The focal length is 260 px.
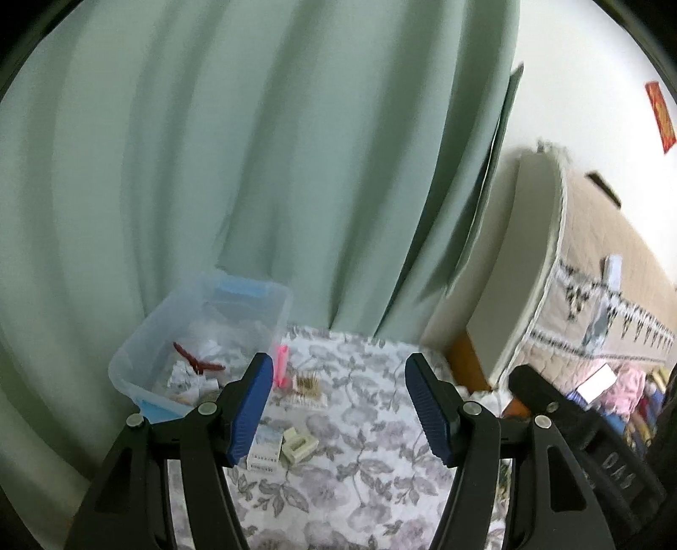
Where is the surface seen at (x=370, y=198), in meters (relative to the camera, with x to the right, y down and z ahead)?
(0.061, -0.177, 0.477)

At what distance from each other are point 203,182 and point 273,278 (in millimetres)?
253

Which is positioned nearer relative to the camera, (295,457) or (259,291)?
(295,457)

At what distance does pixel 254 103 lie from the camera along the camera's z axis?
37.2 cm

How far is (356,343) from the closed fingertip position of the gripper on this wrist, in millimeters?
521

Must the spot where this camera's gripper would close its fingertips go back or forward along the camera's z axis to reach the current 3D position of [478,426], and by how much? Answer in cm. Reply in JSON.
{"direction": "back", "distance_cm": 6.8}

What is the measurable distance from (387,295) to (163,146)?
0.551 meters

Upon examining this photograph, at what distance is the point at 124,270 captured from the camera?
0.352 m

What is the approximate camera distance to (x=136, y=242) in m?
0.374

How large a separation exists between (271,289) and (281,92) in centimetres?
37.1

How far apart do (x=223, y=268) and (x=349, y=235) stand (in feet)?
0.963

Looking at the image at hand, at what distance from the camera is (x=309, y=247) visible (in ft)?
1.704

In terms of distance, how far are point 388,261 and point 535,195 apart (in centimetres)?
34.8

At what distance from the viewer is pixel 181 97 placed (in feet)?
0.955

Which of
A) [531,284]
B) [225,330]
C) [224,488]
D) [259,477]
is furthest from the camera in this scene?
[225,330]

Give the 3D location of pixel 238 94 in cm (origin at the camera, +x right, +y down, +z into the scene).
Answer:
(-17.9, -34.9, 34.3)

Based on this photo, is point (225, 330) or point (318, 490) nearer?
point (318, 490)

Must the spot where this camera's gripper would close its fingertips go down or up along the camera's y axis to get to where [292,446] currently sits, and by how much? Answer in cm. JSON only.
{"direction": "down", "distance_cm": 21.4}

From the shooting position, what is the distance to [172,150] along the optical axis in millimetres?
339

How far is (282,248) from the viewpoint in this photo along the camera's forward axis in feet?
1.663

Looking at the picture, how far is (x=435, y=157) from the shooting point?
0.401m

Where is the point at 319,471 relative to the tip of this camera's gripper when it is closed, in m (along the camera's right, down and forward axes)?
(-0.030, 0.252, 0.207)

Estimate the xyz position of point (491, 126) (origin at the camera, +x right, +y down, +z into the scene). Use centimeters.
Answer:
(28.0, -30.0, 34.7)

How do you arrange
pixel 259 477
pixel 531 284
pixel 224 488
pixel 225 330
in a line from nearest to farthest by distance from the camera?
pixel 224 488 → pixel 259 477 → pixel 531 284 → pixel 225 330

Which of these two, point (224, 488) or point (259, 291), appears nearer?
point (224, 488)

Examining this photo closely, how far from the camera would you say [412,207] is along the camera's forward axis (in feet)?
1.476

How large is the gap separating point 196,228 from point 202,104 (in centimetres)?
24.1
